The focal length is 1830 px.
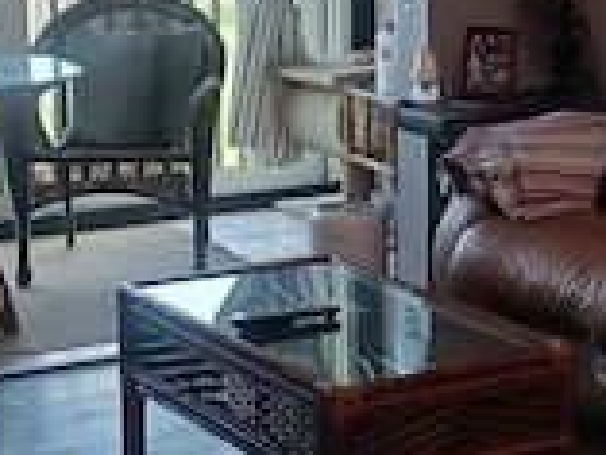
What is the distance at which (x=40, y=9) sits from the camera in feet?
20.6

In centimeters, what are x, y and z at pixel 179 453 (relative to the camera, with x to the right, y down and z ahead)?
(-26, 48, 403)

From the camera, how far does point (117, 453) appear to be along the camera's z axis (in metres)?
4.04

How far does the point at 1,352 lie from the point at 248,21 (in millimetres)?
1902

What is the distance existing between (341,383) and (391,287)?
0.74 meters

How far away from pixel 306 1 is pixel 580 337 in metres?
2.91

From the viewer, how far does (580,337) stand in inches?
151

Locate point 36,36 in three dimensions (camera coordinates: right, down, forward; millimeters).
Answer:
(-836, -613, 6052)

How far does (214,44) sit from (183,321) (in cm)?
238

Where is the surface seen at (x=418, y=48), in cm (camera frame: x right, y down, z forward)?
(33, -51, 520)

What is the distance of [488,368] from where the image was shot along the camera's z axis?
10.2ft

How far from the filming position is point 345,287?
12.4ft

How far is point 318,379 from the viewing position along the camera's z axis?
3.07 metres

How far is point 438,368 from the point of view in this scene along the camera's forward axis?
122 inches

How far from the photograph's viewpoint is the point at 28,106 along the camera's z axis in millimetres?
5590

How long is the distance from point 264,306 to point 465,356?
1.78ft

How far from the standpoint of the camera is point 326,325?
3.47m
